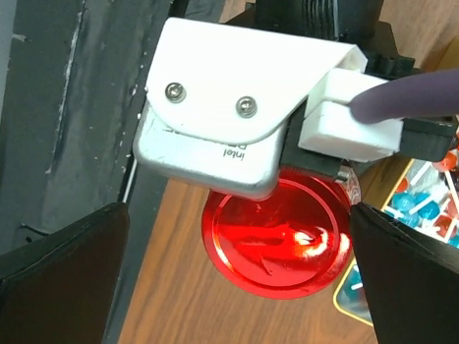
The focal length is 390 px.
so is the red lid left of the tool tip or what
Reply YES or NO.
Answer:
NO
